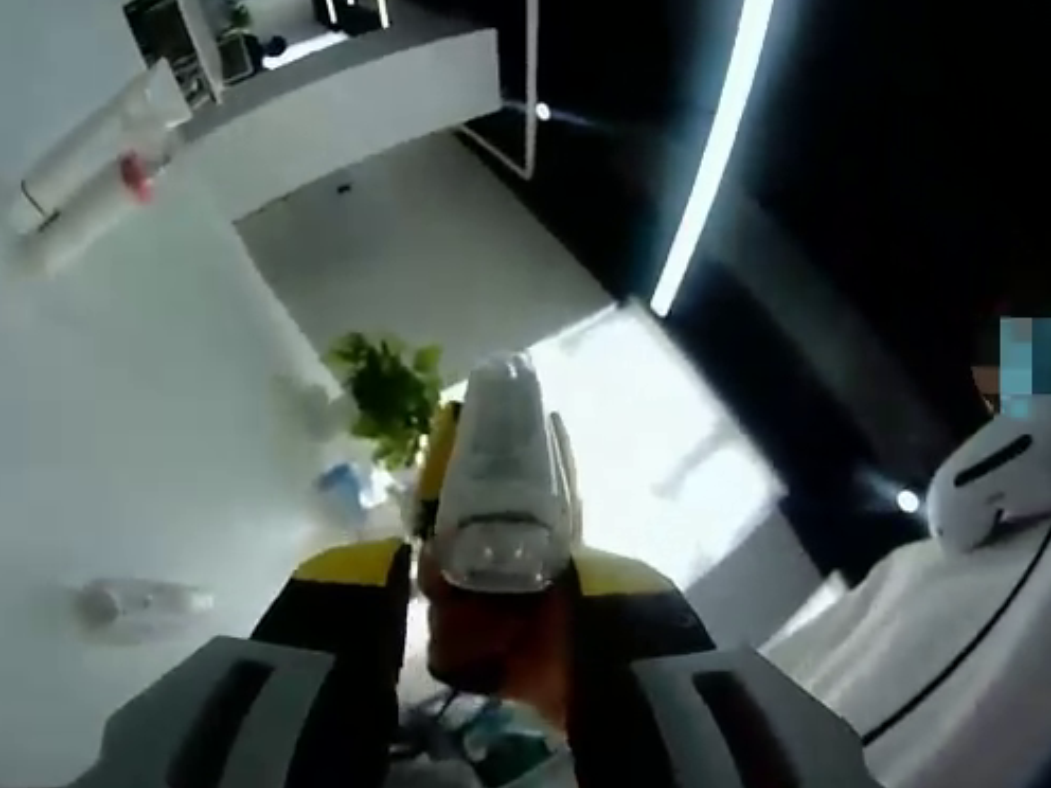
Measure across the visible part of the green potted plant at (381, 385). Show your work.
True span ≈ 27.9 cm
Edge pixels: (369, 439), (392, 338)
Span in pixels = √((392 - 369)² + (439 - 338)²) = 104 px
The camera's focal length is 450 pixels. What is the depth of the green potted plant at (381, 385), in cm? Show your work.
Distance from the camera = focal length × true span / span in pixels = 450 × 27.9 / 104 = 120.7 cm
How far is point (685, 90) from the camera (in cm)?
195.3
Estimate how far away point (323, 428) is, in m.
1.103
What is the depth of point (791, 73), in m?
1.341
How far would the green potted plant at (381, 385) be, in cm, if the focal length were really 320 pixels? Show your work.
Distance from the camera = focal length × true span / span in pixels = 320 × 27.9 / 104 = 85.8 cm
